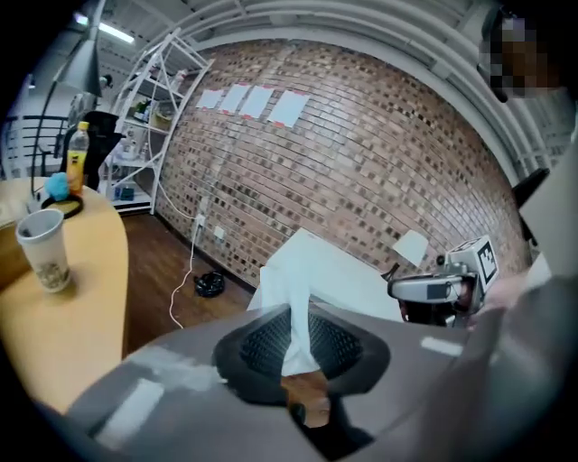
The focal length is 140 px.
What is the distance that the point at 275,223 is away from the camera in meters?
0.991

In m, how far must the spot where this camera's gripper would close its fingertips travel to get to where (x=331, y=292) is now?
0.321

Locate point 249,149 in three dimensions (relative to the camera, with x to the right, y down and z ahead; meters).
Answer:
(-0.324, -0.658, 0.910)

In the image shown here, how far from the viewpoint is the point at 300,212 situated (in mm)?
936

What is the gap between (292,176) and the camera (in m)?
0.894

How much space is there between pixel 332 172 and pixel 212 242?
115.0cm

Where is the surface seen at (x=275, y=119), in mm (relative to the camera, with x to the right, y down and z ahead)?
(-128, -856, 821)

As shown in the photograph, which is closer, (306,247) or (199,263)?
(306,247)

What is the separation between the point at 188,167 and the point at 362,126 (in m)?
1.524

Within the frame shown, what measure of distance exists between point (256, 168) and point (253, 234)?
19.80 inches

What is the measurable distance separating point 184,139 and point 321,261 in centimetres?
170.1

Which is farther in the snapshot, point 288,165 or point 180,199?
point 180,199

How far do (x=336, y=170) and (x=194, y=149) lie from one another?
1292 mm

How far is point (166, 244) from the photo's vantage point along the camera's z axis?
1.090 m

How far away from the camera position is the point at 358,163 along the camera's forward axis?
2.577ft

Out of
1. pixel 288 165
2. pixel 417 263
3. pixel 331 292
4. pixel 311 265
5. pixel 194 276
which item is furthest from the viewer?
pixel 194 276

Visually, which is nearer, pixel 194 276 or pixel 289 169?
pixel 289 169

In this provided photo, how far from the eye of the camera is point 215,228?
1.114 metres

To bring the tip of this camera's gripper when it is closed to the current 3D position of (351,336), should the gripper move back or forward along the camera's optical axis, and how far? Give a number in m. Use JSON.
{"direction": "back", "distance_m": 0.052}

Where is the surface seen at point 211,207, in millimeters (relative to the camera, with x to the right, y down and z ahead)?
(-704, -251, 1080)

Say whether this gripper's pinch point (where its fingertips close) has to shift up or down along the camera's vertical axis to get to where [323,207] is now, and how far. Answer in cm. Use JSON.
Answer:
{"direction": "up", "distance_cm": 24.1}

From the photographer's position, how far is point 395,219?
805 mm

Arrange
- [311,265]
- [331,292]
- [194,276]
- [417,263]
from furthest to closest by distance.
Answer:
[194,276] → [417,263] → [311,265] → [331,292]

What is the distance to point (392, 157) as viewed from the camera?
2.366 feet

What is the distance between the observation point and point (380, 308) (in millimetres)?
420

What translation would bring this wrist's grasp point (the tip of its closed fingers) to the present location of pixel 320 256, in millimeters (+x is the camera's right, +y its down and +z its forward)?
(119, 43, 505)

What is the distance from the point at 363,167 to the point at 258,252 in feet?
3.219
